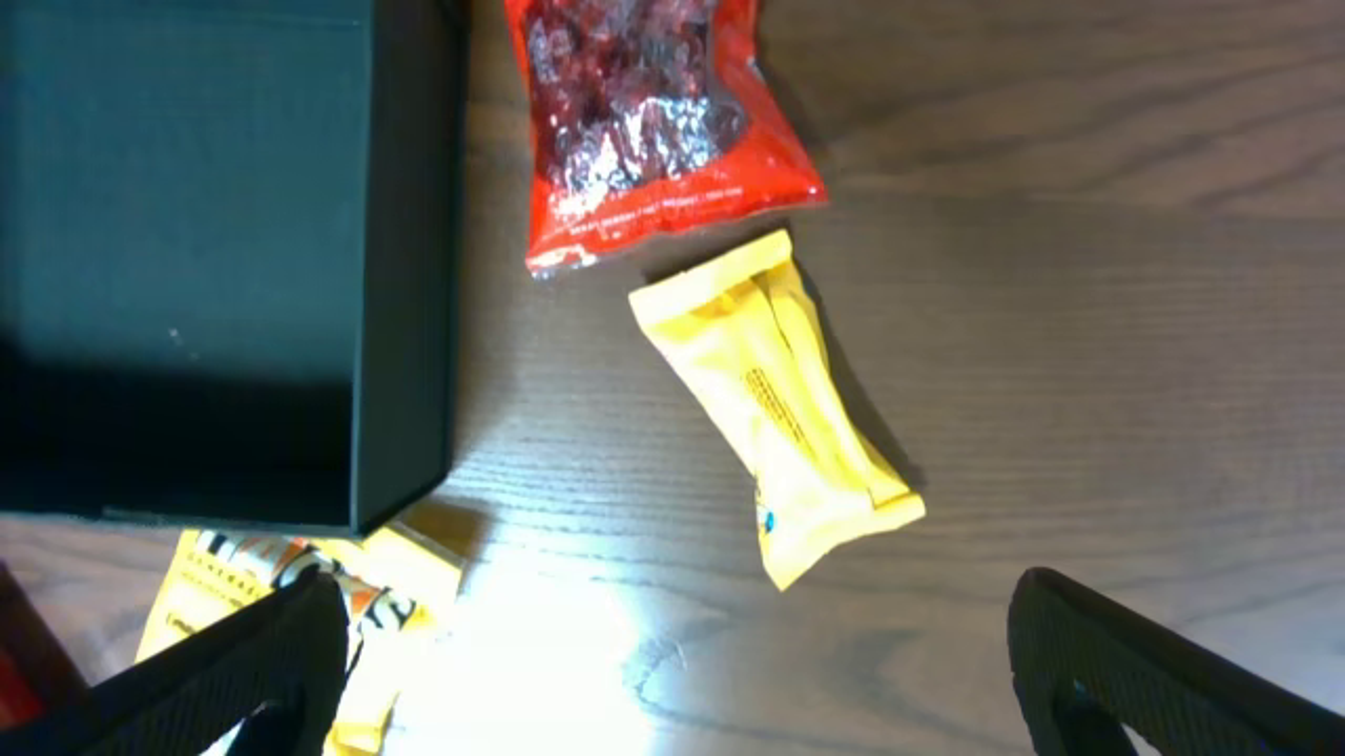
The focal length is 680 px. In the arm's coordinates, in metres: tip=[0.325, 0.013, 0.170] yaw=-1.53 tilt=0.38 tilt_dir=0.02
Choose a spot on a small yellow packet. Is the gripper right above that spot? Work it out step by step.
Small yellow packet: at (726, 316)
Spot straight below the gripper: (663, 437)
Error right in the image ≈ 0.022 m
Error up in the image ≈ 0.049 m
Image right, in the arm's axes = (cos(yaw), sin(yaw)) = (cos(-1.53), sin(-1.53)) = (0.041, -0.999)
Image up, in the arm's axes = (-sin(yaw), cos(yaw)) = (0.999, 0.041)
Move = error right × image right + error up × image up = 0.022 × (0.041, -0.999) + 0.049 × (0.999, 0.041) = (0.050, -0.020) m
Target = tip + move = (0.325, 0.013) + (0.050, -0.020) = (0.375, -0.007) m
Distance to move = √(0.050² + (-0.020)²) = 0.054 m
Lined up (within 0.02 m)? 0.054 ≥ 0.02, so no
